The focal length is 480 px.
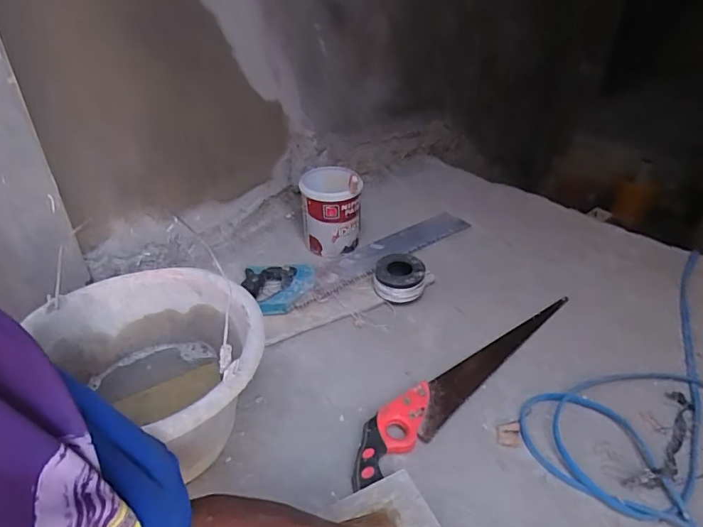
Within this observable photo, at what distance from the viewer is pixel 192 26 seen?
675 mm

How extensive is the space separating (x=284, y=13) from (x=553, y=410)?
70.6 centimetres

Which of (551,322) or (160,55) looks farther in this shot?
(551,322)

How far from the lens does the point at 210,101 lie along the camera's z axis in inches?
28.82

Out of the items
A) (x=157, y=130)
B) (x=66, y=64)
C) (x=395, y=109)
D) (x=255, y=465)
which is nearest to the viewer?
(x=255, y=465)

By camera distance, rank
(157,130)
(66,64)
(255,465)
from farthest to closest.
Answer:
1. (157,130)
2. (66,64)
3. (255,465)

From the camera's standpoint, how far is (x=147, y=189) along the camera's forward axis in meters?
0.751

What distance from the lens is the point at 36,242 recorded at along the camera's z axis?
2.053 feet

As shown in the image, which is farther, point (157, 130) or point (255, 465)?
point (157, 130)

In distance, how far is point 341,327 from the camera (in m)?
0.744

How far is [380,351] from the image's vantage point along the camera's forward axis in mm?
707

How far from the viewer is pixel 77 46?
605 mm

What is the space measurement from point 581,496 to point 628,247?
1.955 ft

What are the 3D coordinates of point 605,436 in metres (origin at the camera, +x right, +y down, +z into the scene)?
(0.315, 0.215, 0.596)

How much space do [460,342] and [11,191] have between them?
0.630 meters

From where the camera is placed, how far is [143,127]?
2.290 ft

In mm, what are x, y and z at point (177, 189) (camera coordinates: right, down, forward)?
(-283, -120, 783)

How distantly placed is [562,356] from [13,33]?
845mm

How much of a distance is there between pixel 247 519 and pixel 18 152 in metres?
0.520

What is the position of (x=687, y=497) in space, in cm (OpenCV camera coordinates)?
(37.4, 26.1, 53.4)

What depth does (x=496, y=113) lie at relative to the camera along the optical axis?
4.736ft

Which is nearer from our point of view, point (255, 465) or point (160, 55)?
point (255, 465)

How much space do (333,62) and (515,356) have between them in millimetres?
607
